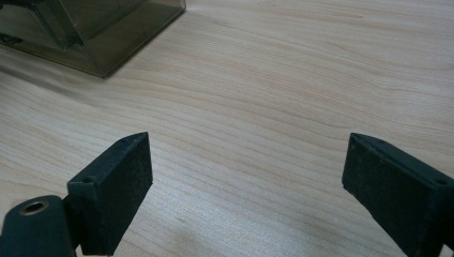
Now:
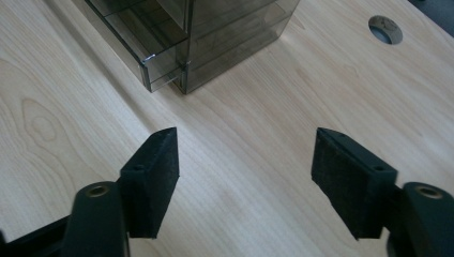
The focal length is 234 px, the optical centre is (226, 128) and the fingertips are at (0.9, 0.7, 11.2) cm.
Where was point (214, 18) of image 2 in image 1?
out of view
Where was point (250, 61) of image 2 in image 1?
[164, 34]
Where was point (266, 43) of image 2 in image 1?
[174, 17]
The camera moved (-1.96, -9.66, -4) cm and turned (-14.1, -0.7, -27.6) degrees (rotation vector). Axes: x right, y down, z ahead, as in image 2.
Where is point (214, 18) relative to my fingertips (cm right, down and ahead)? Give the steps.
In image 1: out of view, so can't triangulate
Depth ~ 15.0 cm
Right of the camera = (x - centre x) * depth / focal length = (214 - 226) * 15.0 / 234 = -0.8 cm
Down from the camera = (y - centre y) * depth / focal length = (18 - 128) * 15.0 / 234 = -7.1 cm
From the fingertips = (right, down, depth) - fingertips = (-0.8, -7.1, 15.0) - (0.9, 0.7, 11.2) = (-1.7, -7.8, 3.8) cm
Between the fingers? no
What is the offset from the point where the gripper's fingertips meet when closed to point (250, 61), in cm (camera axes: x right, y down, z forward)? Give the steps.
In image 1: (164, 34)
Lens distortion: small
Corrected for the turn = (164, 34) rotated by (14.1, 0.7, 27.6) degrees = (231, -61)
Shift in y = -61 - 61 = -122 px
Pixels from centre = -61 - 128 = -189 px
Depth = (focal length * move down - pixels from centre * move ahead) / shift = (234 * (-9.66) - (-189) * (-4)) / (-122) = (-2260.44 - 756) / (-122) = -3016.44 / (-122) = 24.7 cm
Right of the camera = (x - centre x) * depth / focal length = (250 - 226) * 24.7 / 234 = 2.5 cm
Down from the camera = (y - centre y) * depth / focal length = (61 - 128) * 24.7 / 234 = -7.1 cm
From the fingertips = (right, down, depth) - fingertips = (2.5, -7.1, 24.7) - (0.9, 0.7, 11.2) = (1.6, -7.8, 13.5) cm
Between the fingers? no
